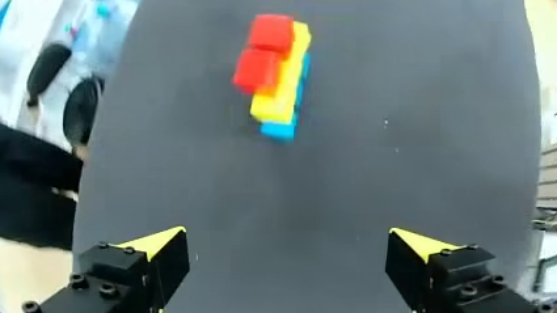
Give me the range from the camera to the small red cube near (260,67).
Around 8.5 inches.

Grasp planning: width of the small red cube near (260,67)?
Around 1.4 inches.

